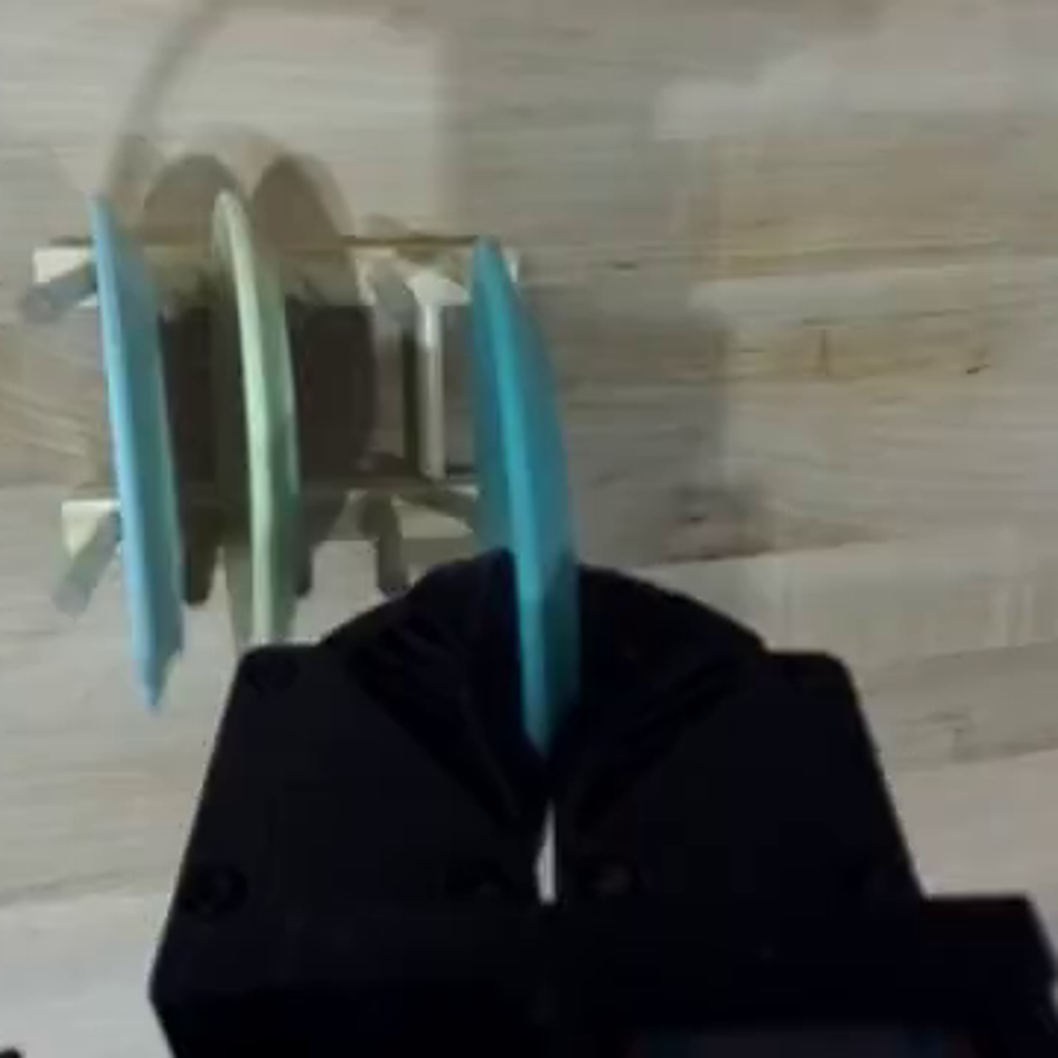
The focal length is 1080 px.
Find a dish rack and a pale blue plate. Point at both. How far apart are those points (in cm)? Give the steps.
Dish rack: pixel (380, 324), depth ≈ 30.8 cm
Pale blue plate: pixel (133, 442), depth ≈ 20.4 cm
Offset in the image plane ≈ 5.2 cm
Depth offset = 30.8 - 20.4 = 10.4 cm
Distance = √(offset in the image plane² + depth offset²) = √(5.2² + 10.4²) = 11.6 cm
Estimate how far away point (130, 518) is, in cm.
20.7
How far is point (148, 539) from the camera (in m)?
0.210
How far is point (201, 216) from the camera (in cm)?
29.4
